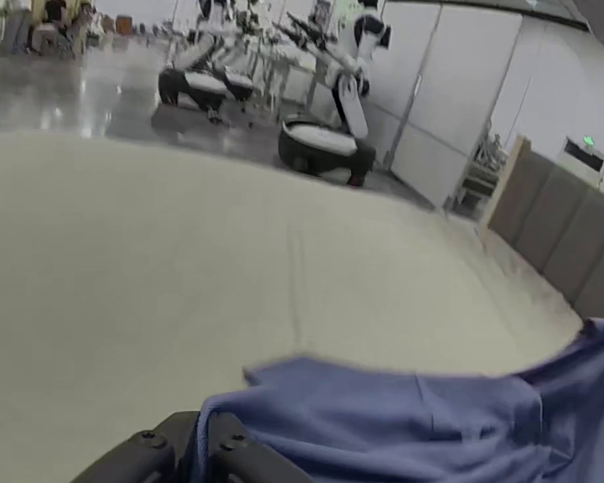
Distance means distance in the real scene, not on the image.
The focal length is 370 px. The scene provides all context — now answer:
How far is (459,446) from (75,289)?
0.479m

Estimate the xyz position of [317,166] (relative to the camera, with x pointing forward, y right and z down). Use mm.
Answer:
(2694, 123, -538)

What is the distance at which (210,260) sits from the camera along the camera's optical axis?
1.731 ft

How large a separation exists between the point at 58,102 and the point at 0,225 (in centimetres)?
325.6

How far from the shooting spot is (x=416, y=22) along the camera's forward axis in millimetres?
3421

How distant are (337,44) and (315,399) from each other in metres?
2.409

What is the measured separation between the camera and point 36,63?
439.9 centimetres

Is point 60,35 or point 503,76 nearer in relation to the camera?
point 503,76

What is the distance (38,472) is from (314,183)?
960 millimetres

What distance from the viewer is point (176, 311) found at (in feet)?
1.341

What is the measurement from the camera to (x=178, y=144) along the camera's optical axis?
259.2cm

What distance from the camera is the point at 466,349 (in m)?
0.577

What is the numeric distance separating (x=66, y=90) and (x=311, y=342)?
165.58 inches

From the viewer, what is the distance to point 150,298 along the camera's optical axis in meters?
0.408

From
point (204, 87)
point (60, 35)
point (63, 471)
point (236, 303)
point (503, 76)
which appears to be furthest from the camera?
point (60, 35)

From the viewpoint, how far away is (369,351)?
0.484 m

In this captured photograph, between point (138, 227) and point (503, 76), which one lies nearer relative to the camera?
point (138, 227)

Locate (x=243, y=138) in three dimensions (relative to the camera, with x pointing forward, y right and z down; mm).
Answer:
(3255, -501, -931)

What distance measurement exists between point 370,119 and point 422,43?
1074mm

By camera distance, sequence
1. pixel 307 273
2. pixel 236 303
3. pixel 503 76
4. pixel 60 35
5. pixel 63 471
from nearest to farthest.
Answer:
pixel 63 471
pixel 236 303
pixel 307 273
pixel 503 76
pixel 60 35

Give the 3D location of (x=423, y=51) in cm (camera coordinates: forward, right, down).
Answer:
(336.3, 130.4, -185.1)

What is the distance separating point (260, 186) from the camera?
86.9 centimetres

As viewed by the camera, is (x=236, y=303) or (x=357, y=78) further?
(x=357, y=78)
